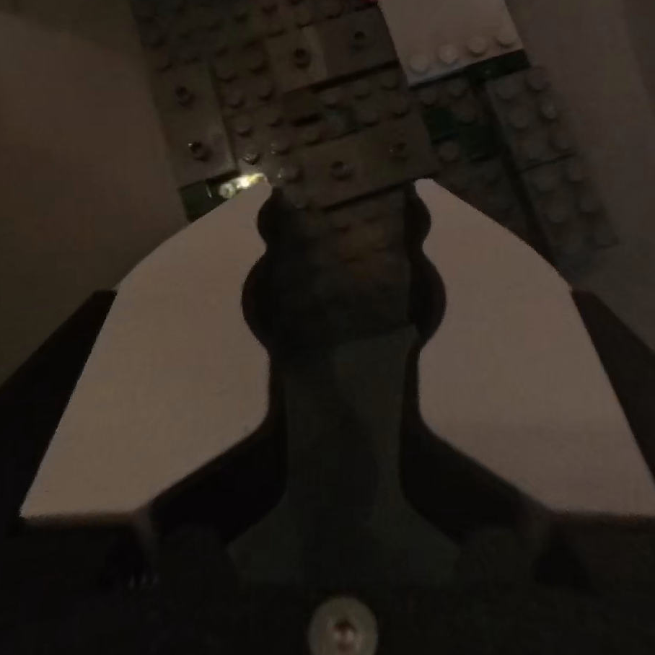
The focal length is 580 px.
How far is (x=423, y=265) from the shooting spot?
0.10 metres

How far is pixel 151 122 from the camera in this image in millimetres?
152

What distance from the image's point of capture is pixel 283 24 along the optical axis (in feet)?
0.48

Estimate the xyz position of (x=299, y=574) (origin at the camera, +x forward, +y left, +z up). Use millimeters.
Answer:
(149, 6, -55)

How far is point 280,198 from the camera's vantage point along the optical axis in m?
0.15

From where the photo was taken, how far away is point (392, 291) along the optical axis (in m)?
0.14

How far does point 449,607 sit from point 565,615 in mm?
10

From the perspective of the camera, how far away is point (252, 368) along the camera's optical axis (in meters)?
0.08

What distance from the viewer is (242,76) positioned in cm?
14.7

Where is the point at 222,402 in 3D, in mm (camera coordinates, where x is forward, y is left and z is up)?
(78, 13, -9)

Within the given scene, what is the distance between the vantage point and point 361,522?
0.15m

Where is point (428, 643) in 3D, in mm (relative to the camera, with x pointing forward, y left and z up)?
(54, -9, -26)

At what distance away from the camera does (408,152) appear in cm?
14.1
